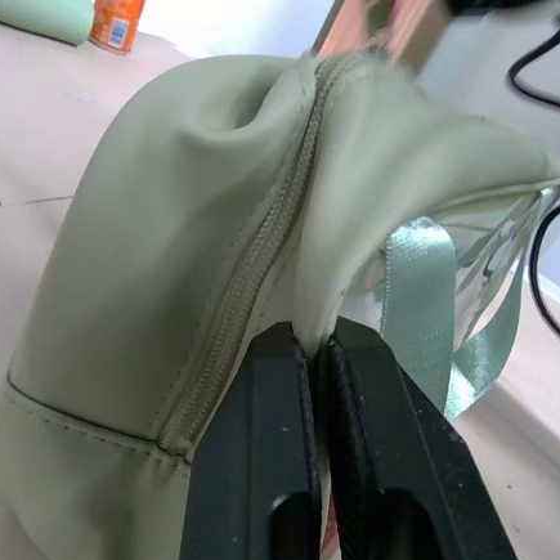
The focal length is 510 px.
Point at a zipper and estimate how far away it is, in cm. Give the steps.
Location: (206, 382)
Edges: (175, 452), (344, 55)
Apparent span = √((344 − 175)² + (452 − 55)²) = 431 px
Physical span ≈ 9.6 cm
Depth = focal length × physical span ÷ apparent span = 510 × 9.6 ÷ 431 = 11.4 cm
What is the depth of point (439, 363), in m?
0.133
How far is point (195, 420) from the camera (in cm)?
11.1
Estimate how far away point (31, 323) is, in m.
0.111
